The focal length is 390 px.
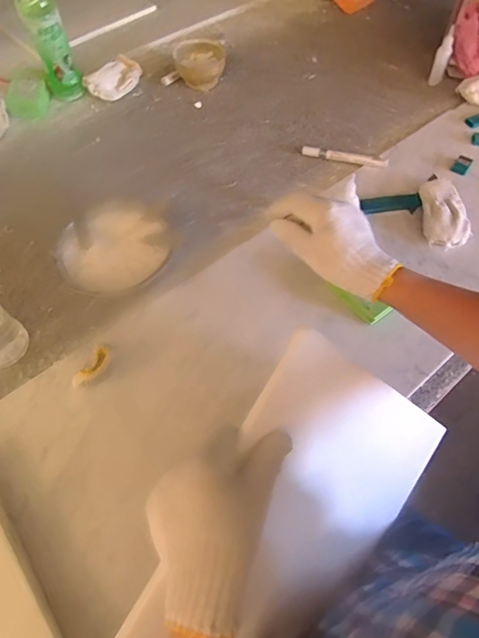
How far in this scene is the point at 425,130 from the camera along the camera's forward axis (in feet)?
2.196

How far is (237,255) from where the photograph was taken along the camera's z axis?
0.536 meters

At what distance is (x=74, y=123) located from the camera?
0.721 metres

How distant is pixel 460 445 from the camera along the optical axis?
1241 millimetres

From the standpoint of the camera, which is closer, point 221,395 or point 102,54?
point 221,395

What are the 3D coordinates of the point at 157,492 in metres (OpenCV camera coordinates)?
(-0.061, 0.127, 0.289)

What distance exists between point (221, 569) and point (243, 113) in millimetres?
728

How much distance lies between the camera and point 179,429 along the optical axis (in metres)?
0.457

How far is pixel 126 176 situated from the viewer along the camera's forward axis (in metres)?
0.668

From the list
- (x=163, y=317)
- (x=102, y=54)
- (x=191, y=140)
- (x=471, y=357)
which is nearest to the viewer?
(x=471, y=357)

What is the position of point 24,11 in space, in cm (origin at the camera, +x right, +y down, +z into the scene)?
(-34.5, -49.5, 63.4)

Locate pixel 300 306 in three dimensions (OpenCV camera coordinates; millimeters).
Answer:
(78, -16, 503)

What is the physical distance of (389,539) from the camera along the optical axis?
0.489 metres

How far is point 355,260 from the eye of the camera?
39.1 cm

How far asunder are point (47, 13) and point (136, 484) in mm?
733

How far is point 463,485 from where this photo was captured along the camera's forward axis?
1231 millimetres

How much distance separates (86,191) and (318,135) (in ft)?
1.361

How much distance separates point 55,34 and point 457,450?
4.775 feet

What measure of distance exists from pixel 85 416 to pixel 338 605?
1.123ft

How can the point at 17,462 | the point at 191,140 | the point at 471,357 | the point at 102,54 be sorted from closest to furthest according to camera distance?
the point at 471,357 < the point at 17,462 < the point at 191,140 < the point at 102,54

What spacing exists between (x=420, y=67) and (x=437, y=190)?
0.377m

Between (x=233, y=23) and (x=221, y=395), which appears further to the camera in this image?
(x=233, y=23)
